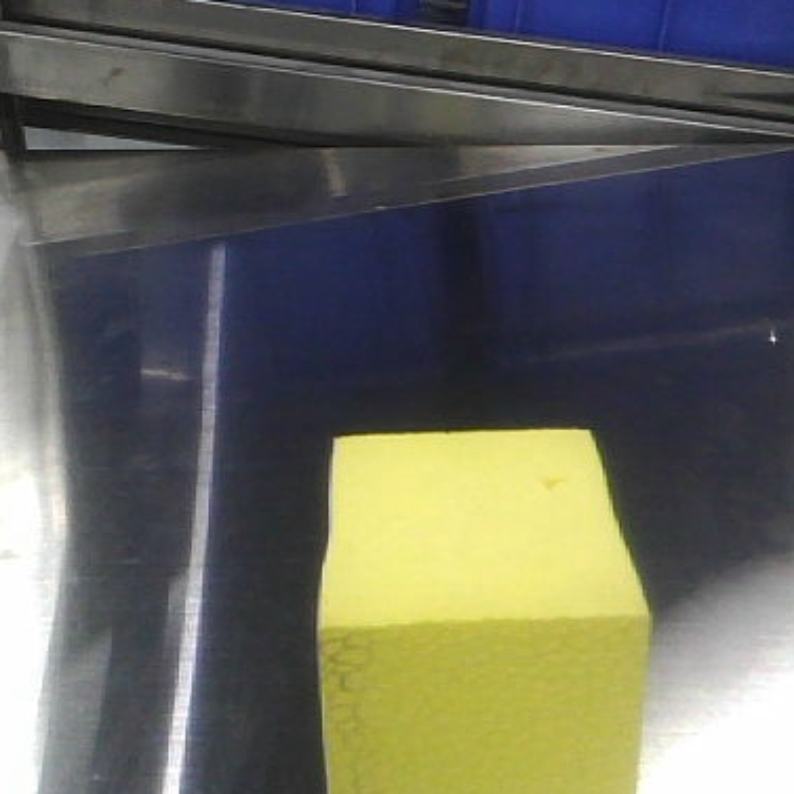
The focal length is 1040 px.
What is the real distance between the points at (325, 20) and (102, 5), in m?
0.146
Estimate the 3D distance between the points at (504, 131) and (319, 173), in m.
0.124
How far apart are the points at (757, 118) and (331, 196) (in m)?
0.289
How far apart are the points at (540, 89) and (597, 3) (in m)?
0.074
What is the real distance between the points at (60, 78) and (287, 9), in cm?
15.2
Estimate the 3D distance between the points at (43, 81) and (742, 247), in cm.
49.7
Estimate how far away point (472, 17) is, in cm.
73.9
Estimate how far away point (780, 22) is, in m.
0.711
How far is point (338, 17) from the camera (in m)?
0.696
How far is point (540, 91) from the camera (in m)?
0.697
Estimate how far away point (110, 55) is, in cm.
65.3
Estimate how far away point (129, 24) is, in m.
0.684
